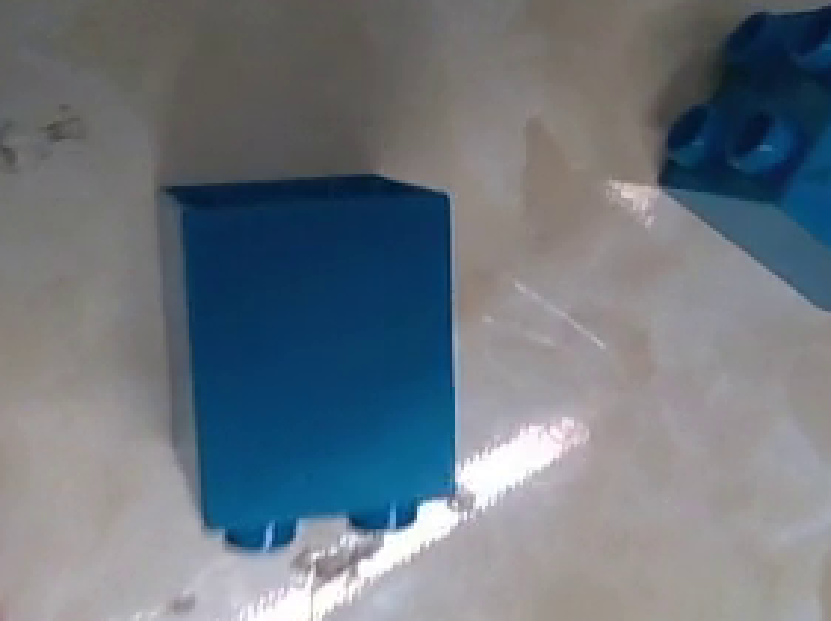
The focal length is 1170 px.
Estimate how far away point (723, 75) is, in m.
0.178
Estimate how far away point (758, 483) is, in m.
0.194
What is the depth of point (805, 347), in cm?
19.1
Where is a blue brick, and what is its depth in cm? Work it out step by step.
Location: (309, 353)
Edges: (188, 366), (454, 355)
Size in the image = sqrt((454 - 188)**2 + (366 - 355)**2) = 266 px
True size ~ 3.2 cm
Depth = focal length * true size / size in the image = 1170 * 3.2 / 266 = 14.1 cm
